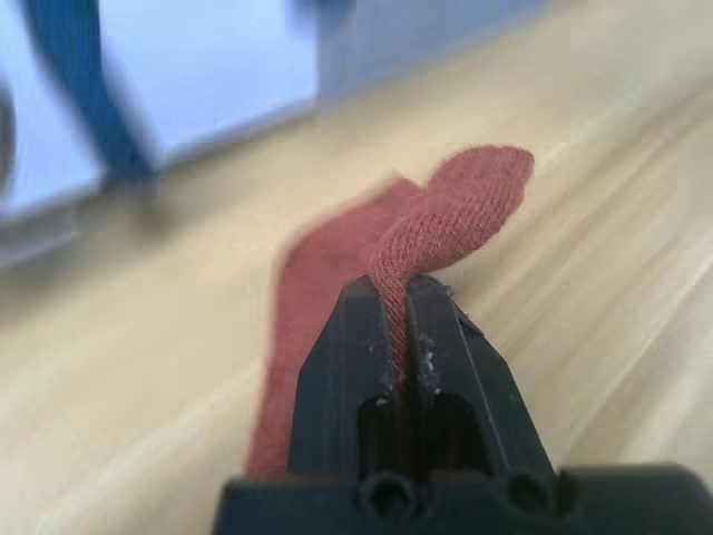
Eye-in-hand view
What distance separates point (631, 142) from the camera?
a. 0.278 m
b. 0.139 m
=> a
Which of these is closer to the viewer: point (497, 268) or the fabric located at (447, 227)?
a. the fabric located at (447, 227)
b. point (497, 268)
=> a
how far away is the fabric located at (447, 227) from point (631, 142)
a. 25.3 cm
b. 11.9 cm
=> a
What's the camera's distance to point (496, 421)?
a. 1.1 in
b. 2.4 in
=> b
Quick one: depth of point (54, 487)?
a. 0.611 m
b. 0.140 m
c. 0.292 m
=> b
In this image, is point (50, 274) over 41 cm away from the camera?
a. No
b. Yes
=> a
